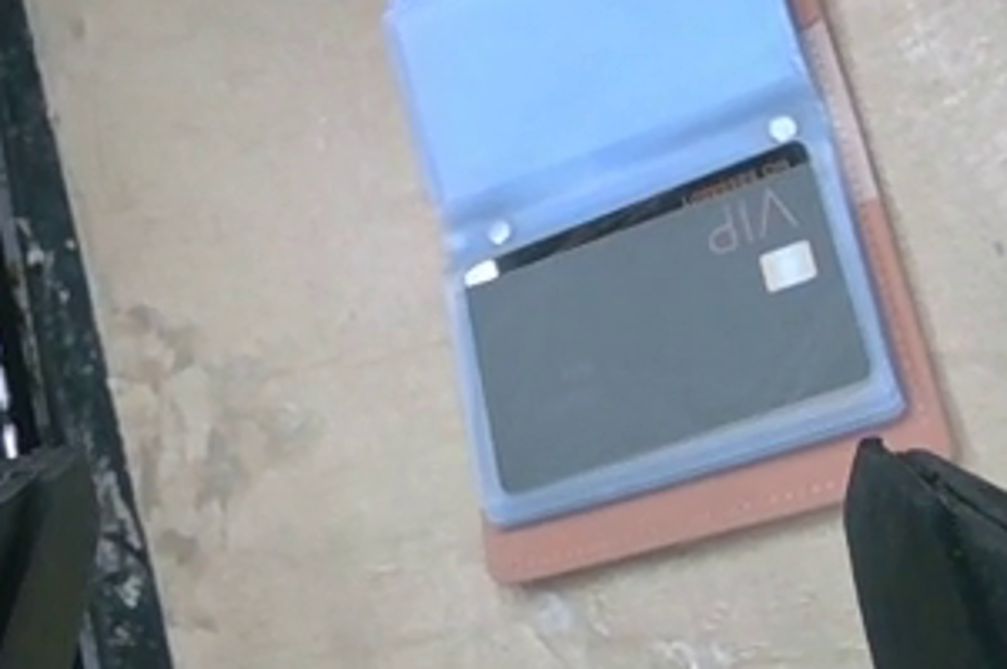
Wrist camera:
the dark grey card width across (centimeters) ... 5.3
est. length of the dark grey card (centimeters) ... 8.5
